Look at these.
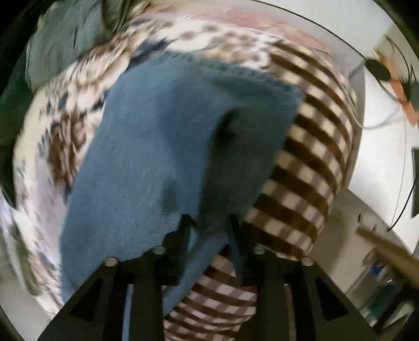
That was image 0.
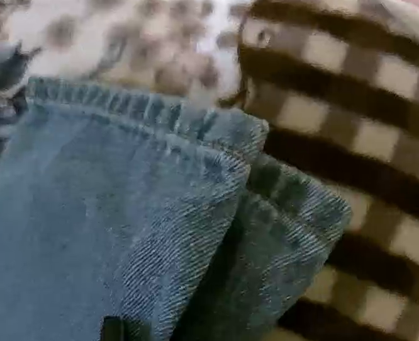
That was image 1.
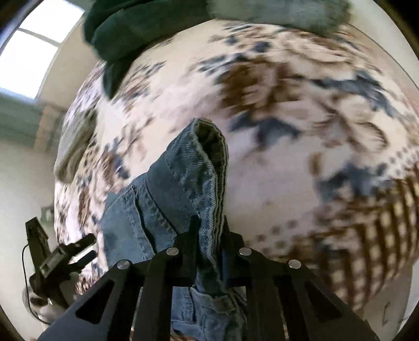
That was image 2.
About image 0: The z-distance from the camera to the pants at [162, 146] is 134mm.
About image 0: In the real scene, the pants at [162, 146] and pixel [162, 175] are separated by 25mm, point to point.
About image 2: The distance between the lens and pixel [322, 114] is 157mm.
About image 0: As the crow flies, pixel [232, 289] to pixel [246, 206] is 94mm.
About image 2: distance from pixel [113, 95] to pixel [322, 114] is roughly 610mm
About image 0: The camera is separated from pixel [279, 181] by 129mm.
